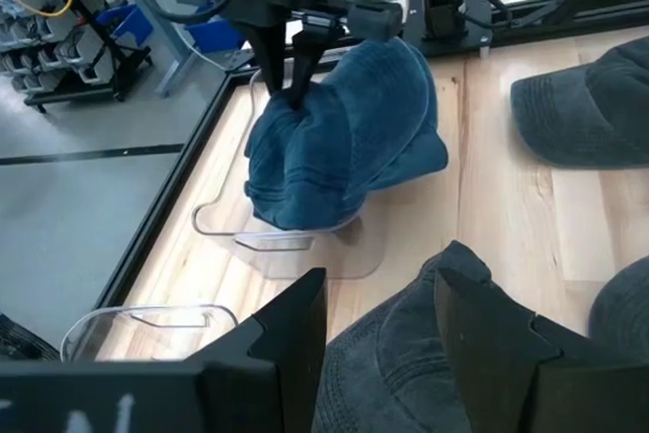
Query: From the camera's viewpoint, should the stitched brim seen at x=570, y=137 be moved right or left to close the sideways gap to the blue hat seen at x=338, y=149?
Result: left
Query: From the camera's view, which side of the stitched brim seen at x=570, y=137 faces away from the blue hat seen at x=338, y=149, right or left, so a sideways reach there won't hit the blue hat seen at x=338, y=149?
Result: right
